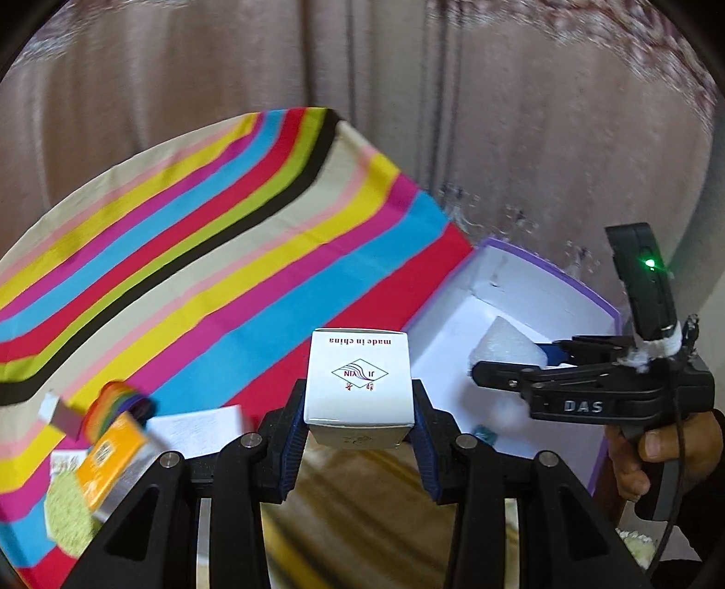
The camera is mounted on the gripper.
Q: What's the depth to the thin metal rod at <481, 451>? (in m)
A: Not visible
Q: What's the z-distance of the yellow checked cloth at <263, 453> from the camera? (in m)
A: Not in this picture
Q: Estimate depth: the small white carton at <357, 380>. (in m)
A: Around 0.105 metres
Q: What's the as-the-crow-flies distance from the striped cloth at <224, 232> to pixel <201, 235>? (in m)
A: Around 0.046 metres
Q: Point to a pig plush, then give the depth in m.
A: Not in view
